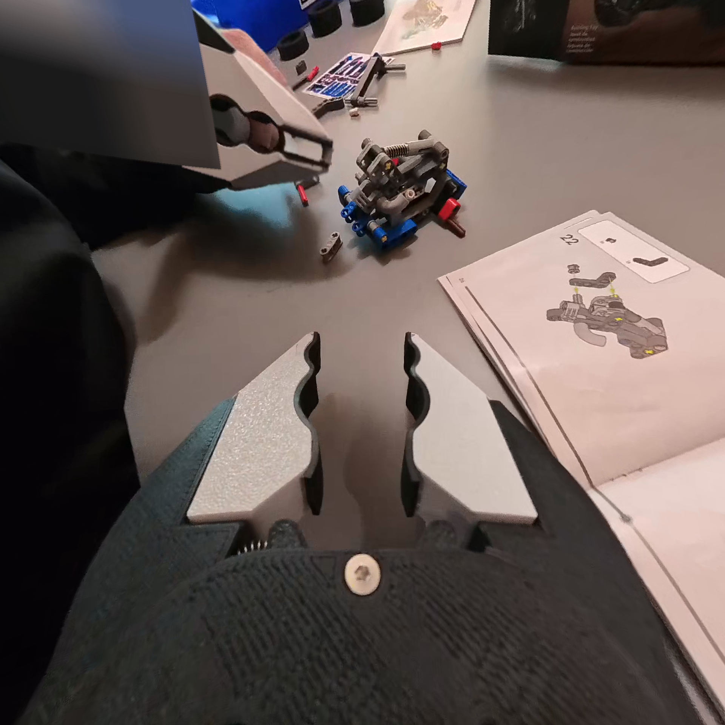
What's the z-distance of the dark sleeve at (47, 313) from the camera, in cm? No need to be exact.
20 cm

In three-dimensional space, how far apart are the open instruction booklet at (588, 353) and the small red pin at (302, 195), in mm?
246 mm

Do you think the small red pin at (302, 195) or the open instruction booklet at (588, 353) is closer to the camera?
the open instruction booklet

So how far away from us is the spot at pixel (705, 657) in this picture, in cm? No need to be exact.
10 cm

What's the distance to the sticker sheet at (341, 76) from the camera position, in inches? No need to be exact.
14 in

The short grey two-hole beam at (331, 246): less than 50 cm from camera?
yep

